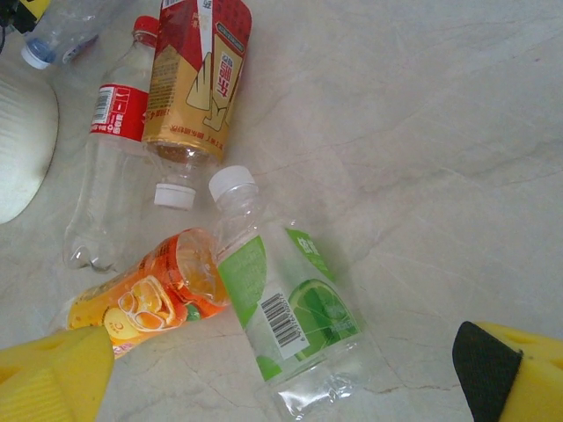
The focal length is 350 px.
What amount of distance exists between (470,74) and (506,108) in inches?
1.26

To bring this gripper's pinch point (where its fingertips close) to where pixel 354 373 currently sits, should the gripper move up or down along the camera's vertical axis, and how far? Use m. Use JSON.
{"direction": "down", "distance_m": 0.066}

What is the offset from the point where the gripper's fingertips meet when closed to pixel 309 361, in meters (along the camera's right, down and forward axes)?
(0.015, 0.041, 0.082)

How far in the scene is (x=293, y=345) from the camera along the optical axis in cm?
17.9

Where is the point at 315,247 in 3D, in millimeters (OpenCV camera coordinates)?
(25, 24, 230)

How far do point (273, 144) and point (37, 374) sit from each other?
23.4 centimetres

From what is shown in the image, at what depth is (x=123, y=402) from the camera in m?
0.31

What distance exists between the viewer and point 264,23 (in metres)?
0.31

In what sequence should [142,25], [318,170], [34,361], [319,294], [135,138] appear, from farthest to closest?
1. [142,25]
2. [135,138]
3. [318,170]
4. [319,294]
5. [34,361]

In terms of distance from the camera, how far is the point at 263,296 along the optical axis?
0.19m

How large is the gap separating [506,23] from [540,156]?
8.8 centimetres

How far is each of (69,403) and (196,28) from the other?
0.26m

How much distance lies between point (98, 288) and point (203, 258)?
0.10 m

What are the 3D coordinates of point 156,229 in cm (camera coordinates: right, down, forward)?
(-11.4, 1.6, 32.5)

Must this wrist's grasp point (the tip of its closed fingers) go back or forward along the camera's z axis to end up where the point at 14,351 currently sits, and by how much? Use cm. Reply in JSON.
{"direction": "back", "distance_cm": 1.7}

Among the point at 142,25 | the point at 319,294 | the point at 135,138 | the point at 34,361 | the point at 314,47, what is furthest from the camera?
the point at 142,25

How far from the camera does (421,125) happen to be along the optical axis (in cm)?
22.4

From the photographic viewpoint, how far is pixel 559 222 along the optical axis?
18.0 cm

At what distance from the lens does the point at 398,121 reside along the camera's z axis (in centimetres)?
23.2

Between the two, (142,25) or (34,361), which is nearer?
(34,361)

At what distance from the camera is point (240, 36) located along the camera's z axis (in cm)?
29.2

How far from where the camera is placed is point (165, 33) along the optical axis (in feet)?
0.89

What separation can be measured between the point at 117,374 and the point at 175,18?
0.31 meters

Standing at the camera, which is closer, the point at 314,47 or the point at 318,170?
the point at 318,170

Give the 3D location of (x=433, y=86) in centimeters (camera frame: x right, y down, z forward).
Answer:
(10.2, -8.3, 22.6)

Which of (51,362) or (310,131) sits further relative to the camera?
(310,131)

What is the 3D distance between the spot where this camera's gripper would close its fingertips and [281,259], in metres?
0.10
